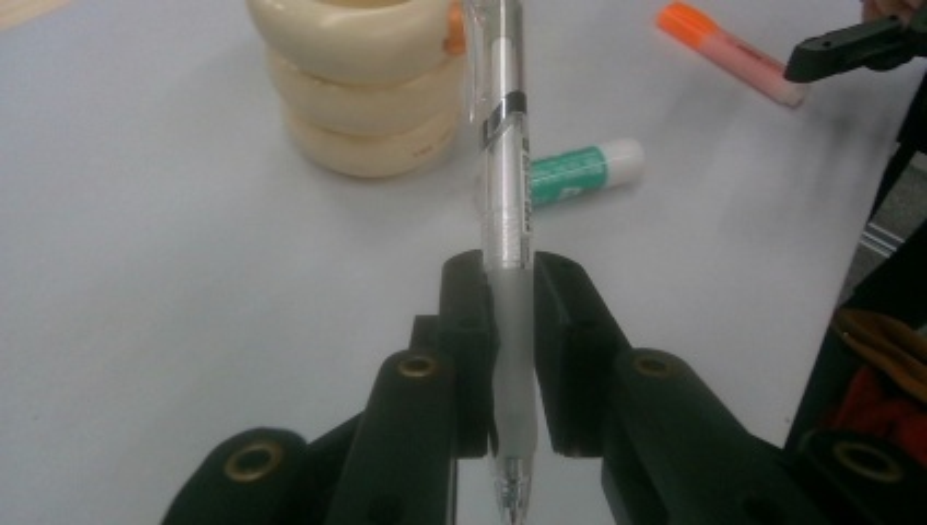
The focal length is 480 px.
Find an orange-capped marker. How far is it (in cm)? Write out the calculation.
Pixel: (729, 49)
Opposite edges: (722, 69), (740, 40)
Size in pixels = sqrt((740 - 722)^2 + (69 - 40)^2) = 34 px
Real size ≈ 2.4 cm
Distance from the camera = focal length * real size / size in pixels = 480 * 2.4 / 34 = 33.9 cm
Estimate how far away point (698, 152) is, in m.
0.308
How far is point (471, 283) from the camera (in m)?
0.088
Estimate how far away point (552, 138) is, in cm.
30.0
